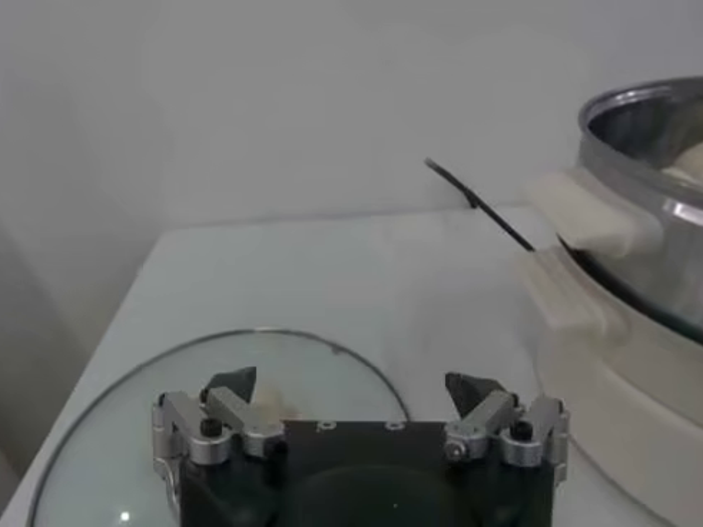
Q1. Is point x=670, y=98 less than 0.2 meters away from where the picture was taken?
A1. No.

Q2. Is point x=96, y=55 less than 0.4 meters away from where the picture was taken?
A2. No.

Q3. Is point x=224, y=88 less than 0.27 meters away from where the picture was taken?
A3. No.

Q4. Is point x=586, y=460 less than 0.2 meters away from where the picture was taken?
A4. No.

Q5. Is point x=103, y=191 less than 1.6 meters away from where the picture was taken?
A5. Yes.

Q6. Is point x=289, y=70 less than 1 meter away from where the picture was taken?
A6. Yes.

